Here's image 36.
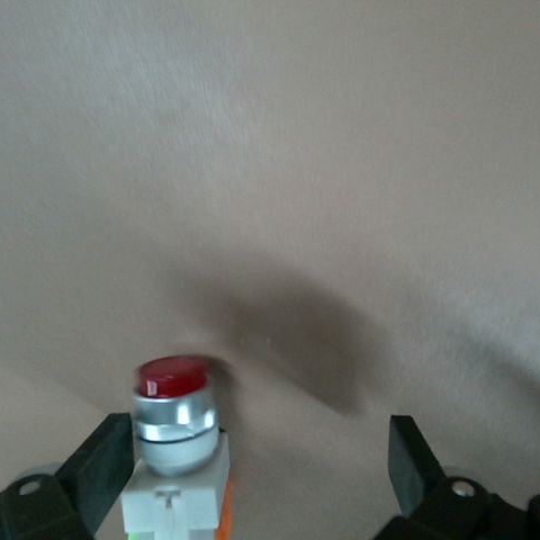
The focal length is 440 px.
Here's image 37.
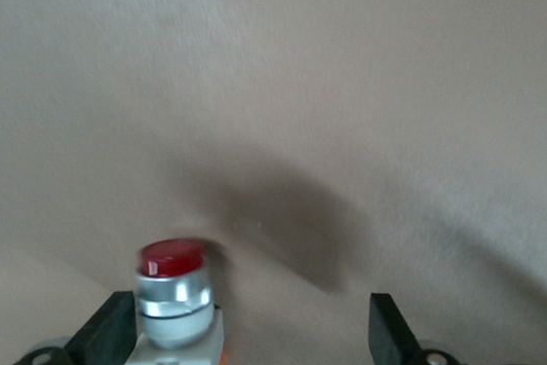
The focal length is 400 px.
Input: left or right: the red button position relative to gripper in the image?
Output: Left.
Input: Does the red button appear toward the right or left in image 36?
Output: Left.
